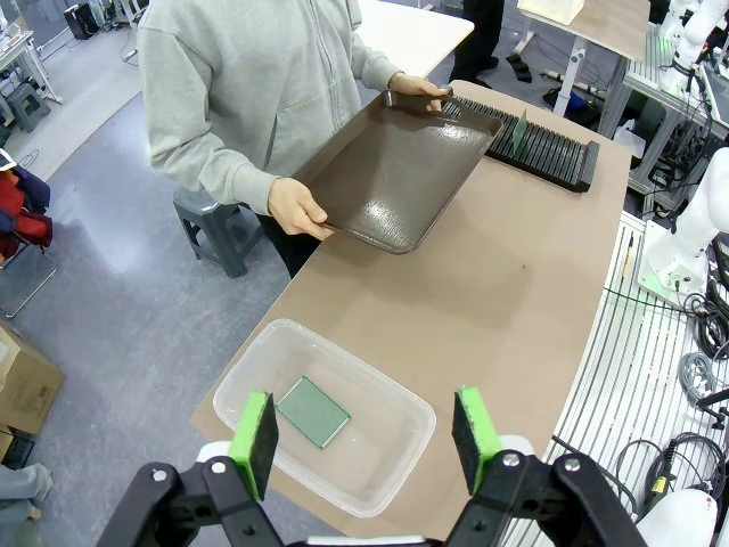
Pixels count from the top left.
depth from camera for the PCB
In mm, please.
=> 704 mm.
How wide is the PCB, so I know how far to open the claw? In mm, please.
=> 83 mm.
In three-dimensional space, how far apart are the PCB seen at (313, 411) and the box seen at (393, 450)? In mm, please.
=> 157 mm.
